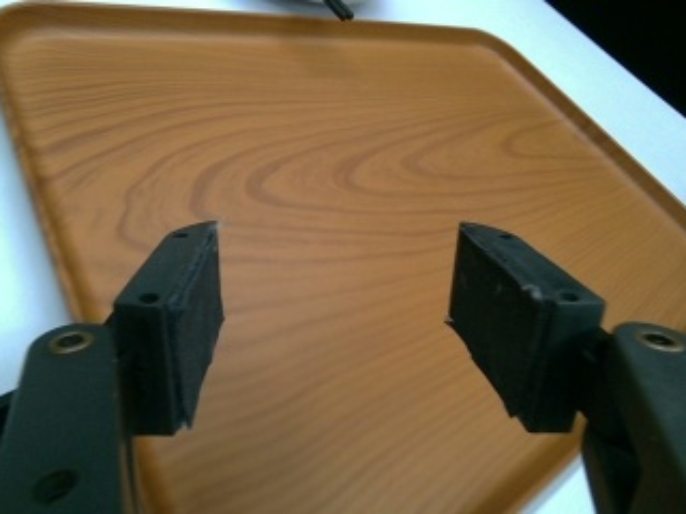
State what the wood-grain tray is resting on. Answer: A white surface
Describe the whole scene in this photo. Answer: A brown tray with a wood-grain pattern lies on a white surface, with nothing resting in its visible middle. Two black gripper jaws reach in from the lower left and lower right, open and holding nothing. At the top edge, a thin black object and part of something pale are just in view.
Depth estimate for the tray at column 337, row 193, please. I need it in cm. Answer: 21.6
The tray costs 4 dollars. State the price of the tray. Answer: The tray costs 4 dollars.
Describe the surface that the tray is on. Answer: It is a plain white surface.
